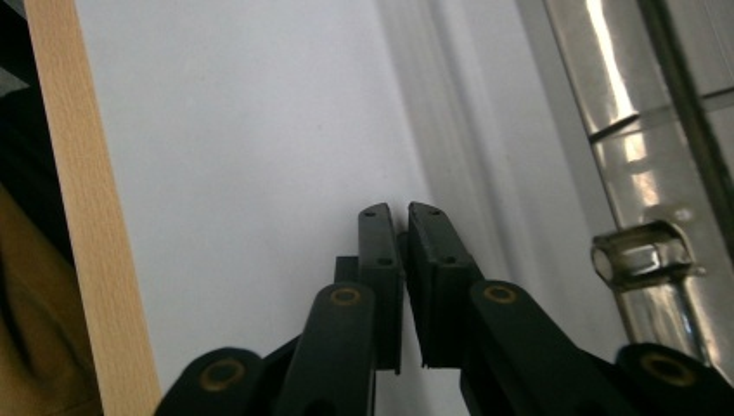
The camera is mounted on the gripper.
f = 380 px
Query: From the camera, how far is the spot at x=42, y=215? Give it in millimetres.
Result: approximately 193 millimetres
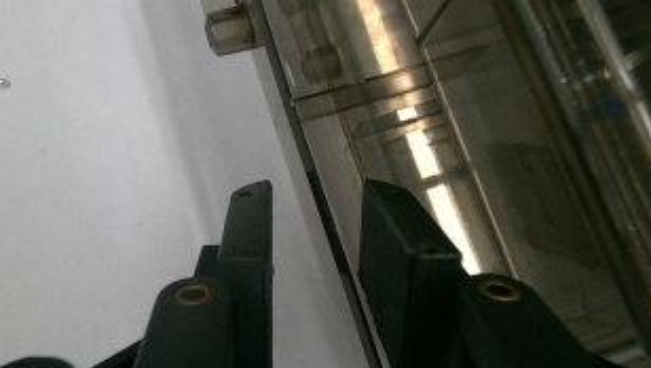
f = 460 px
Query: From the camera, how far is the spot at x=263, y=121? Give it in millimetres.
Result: approximately 166 millimetres
